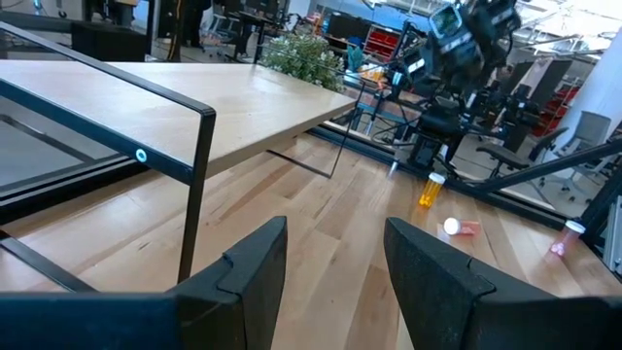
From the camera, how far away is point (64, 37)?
2787 mm

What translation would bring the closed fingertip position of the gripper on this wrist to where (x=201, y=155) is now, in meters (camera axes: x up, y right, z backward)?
(0.031, -0.069, -0.056)

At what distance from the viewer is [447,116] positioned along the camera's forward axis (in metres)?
0.683

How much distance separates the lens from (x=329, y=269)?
1.177ft

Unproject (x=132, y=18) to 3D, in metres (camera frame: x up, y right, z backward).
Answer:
(1.682, -1.914, -3.302)

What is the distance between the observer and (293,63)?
0.617m

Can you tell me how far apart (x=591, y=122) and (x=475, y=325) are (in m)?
4.683

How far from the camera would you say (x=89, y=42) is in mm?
2652

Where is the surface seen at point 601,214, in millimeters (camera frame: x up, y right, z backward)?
(-76, 594, -641)

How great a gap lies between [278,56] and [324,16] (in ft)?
12.235

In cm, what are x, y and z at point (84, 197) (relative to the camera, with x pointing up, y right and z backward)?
(-2.3, -25.7, -35.0)

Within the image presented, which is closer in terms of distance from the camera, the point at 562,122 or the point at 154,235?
the point at 154,235

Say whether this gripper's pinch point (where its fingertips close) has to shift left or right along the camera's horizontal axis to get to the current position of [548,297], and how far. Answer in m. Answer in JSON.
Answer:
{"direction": "right", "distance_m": 0.034}

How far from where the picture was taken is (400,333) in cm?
30.4

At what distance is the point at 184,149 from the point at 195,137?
0.021 meters

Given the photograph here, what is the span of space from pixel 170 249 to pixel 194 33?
478.4cm

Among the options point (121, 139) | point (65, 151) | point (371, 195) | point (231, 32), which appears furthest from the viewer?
point (231, 32)

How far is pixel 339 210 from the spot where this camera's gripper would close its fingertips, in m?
0.381

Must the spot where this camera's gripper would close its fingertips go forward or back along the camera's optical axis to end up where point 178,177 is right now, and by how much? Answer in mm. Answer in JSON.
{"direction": "forward", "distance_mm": 62}

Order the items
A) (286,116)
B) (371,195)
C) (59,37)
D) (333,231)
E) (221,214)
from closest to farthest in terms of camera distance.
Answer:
(286,116), (221,214), (333,231), (371,195), (59,37)

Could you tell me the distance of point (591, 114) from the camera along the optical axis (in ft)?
11.389

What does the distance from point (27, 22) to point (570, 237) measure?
140.89 inches

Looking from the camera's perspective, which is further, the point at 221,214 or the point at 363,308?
the point at 221,214

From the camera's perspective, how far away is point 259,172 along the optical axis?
0.530 meters

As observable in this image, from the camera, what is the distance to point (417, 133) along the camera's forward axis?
73.0 cm

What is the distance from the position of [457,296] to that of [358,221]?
0.413 metres
